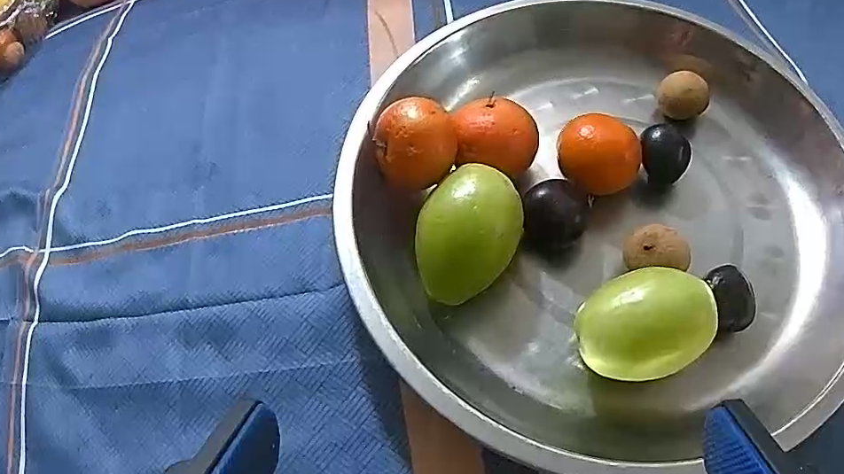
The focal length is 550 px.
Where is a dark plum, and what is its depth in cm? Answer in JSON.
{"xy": [556, 206], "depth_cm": 21.3}
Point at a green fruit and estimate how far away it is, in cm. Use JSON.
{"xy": [472, 218], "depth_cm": 19.6}
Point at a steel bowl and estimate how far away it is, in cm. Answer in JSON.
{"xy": [777, 198], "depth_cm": 23.9}
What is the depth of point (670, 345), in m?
0.174
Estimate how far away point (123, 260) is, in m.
0.224
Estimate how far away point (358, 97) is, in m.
0.265
